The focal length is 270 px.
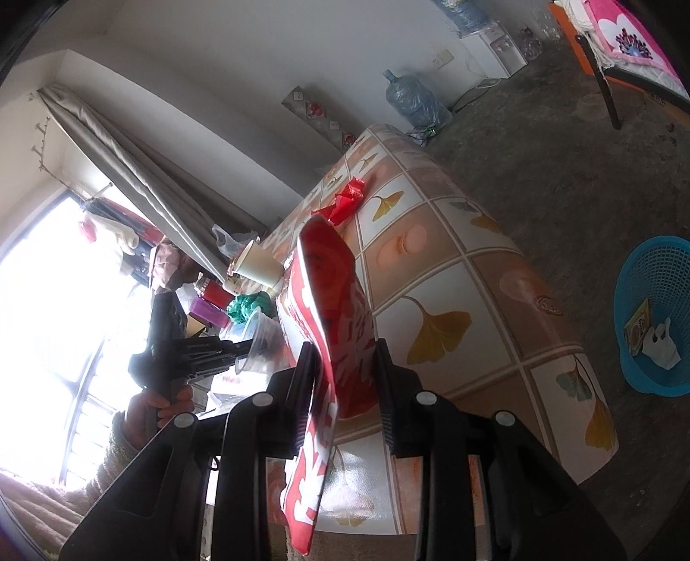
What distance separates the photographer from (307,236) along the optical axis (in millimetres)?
104

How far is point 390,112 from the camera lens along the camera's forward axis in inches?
59.08

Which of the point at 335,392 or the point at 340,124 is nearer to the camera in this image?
the point at 335,392

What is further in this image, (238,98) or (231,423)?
(238,98)

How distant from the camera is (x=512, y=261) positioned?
17.9 cm

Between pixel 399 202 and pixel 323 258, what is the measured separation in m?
0.229

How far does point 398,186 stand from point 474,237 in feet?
0.517

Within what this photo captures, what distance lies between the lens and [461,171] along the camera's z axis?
1032mm

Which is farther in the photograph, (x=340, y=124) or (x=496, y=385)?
(x=340, y=124)

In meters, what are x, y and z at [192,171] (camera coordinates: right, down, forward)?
(-0.818, -0.621, 1.184)

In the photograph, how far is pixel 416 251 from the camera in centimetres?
23.4

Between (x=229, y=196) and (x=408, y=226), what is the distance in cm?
132.9

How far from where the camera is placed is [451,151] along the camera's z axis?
1.165 metres

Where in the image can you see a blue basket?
(656, 315)

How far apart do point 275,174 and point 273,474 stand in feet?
4.370

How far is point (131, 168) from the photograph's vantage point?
0.917 metres

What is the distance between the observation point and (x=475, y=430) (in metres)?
0.064

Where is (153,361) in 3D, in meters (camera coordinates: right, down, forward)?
(-0.216, 0.087, 0.238)

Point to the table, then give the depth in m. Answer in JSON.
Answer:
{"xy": [453, 276], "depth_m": 0.189}
